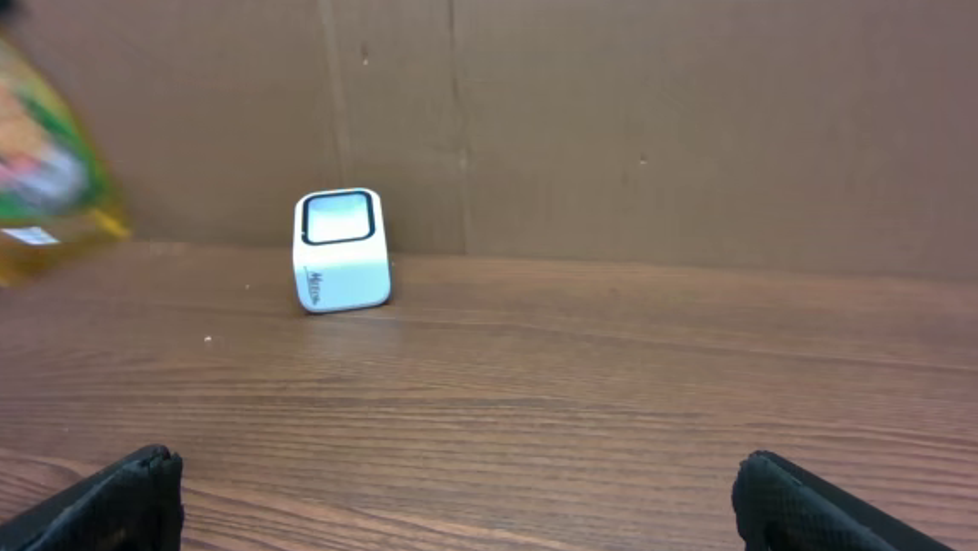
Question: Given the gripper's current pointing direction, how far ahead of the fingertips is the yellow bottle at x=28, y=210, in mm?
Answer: 127 millimetres

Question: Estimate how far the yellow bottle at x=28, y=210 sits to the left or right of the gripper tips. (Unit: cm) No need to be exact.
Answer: left 17 centimetres

